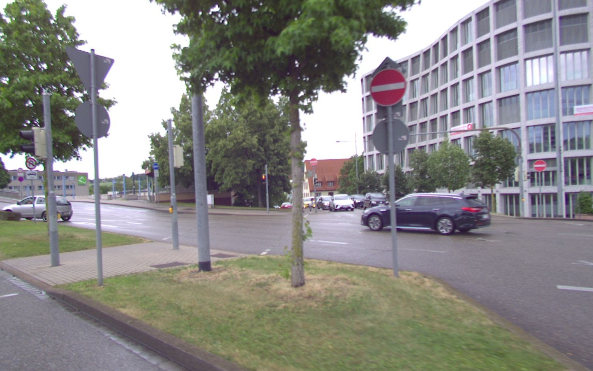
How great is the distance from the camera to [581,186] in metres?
44.7

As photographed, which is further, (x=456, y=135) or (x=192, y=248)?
(x=456, y=135)

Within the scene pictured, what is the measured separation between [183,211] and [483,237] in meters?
24.9

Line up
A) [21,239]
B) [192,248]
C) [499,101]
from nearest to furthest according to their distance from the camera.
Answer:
[192,248], [21,239], [499,101]

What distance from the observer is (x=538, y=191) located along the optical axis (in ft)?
152

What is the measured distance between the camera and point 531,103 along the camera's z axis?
47285 millimetres

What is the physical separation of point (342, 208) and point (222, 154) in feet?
38.7

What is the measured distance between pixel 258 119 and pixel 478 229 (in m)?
24.4

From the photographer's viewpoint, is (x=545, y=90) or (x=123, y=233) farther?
(x=545, y=90)

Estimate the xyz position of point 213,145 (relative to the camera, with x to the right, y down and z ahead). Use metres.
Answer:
(-6.82, -3.16, 32.96)

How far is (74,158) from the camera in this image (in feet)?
48.9

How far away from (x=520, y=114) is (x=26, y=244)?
49475mm

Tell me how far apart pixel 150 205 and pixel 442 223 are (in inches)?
1318

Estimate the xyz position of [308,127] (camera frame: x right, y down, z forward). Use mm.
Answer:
(163, -793, 5825)

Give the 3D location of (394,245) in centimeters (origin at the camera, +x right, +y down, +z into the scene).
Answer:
(278, 167, 1196)

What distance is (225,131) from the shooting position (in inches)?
1296

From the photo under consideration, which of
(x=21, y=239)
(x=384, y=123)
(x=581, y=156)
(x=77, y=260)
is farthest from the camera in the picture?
(x=384, y=123)

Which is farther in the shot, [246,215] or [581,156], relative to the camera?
[581,156]

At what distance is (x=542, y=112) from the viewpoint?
4668 cm

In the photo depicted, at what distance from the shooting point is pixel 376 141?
75958 millimetres

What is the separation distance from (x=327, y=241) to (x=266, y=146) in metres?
23.0

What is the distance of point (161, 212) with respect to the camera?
34.7 metres

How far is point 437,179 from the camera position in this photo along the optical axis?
39504 mm
